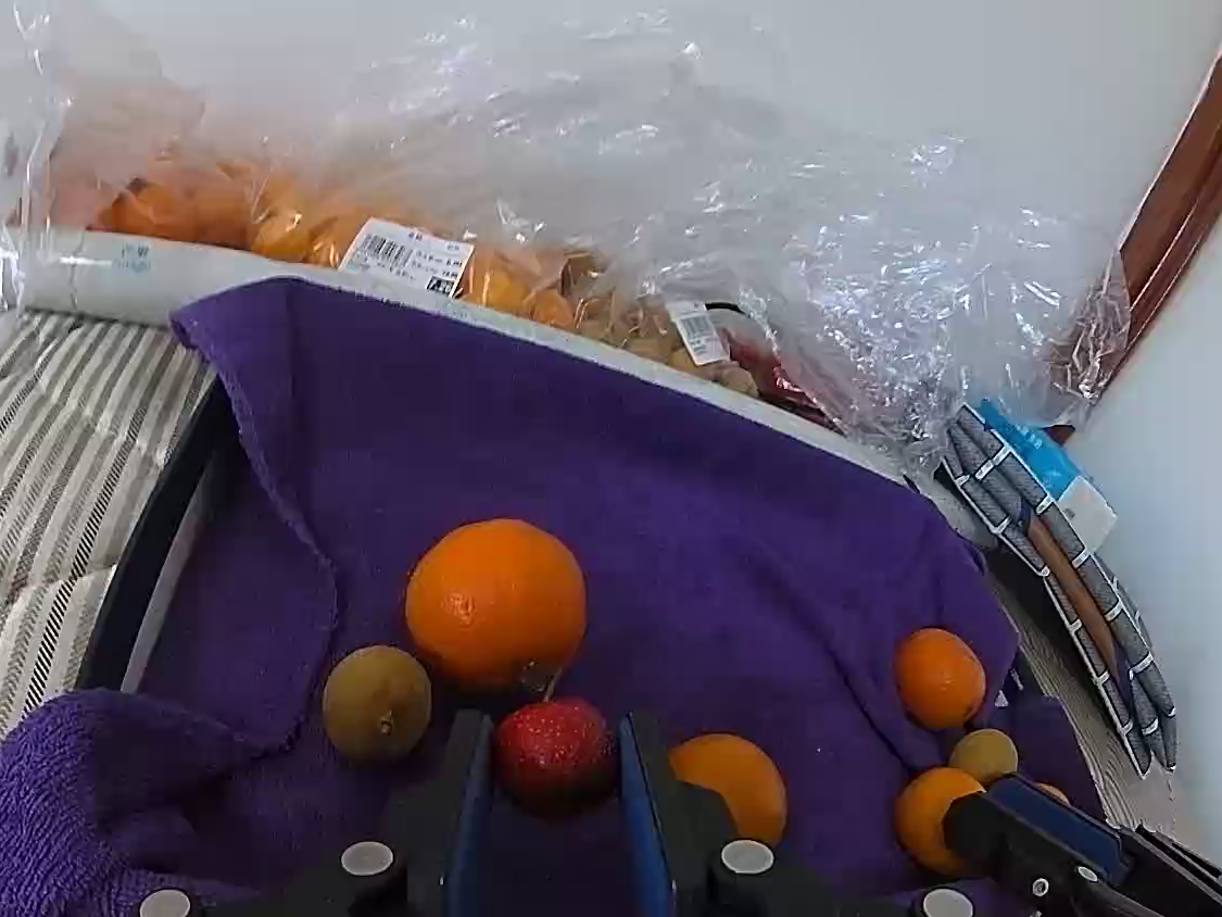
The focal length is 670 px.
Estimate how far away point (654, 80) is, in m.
0.31
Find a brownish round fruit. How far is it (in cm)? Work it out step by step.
Pixel: (378, 702)
Edges: (376, 644), (376, 762)
Apparent size = 762 - 644 = 118 px
Real size ≈ 2.5 cm
Distance from the camera = focal length * real size / apparent size = 670 * 2.5 / 118 = 14.2 cm
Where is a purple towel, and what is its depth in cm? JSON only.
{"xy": [672, 502], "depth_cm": 25.8}
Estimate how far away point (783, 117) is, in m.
0.33
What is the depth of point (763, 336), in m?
0.33
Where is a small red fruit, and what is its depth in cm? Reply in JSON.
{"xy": [552, 755], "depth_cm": 11.1}
